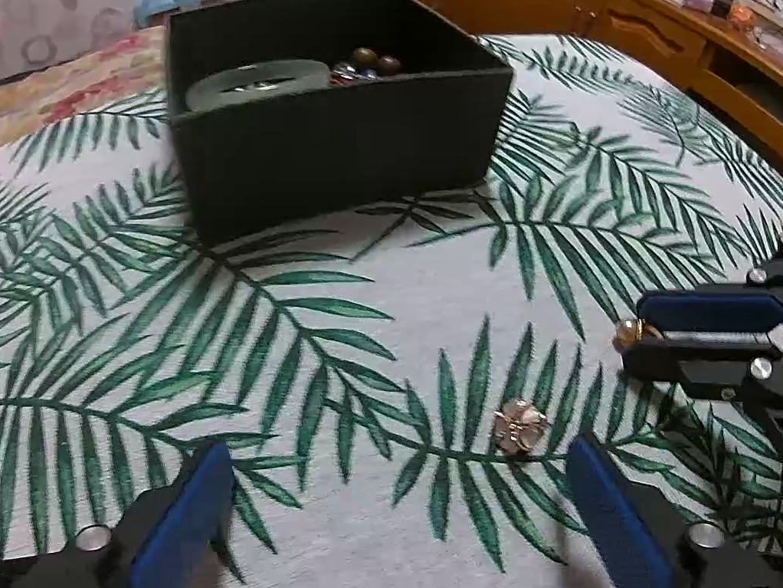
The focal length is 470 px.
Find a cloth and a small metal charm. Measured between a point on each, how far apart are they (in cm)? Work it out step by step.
Cloth: at (24, 346), depth: about 13.3 cm
Small metal charm: at (517, 429), depth: about 12.9 cm
Gap in the image plane: about 17.3 cm
Depth gap = 13.3 - 12.9 = 0.4 cm
Straight-line distance = sqrt(gap in the image plane^2 + depth gap^2) = sqrt(17.3^2 + 0.4^2) = 17.3 cm
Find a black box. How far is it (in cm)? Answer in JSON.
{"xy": [262, 163], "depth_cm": 15.0}
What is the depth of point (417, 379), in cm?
14.5
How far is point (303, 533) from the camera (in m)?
0.114
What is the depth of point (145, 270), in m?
0.160
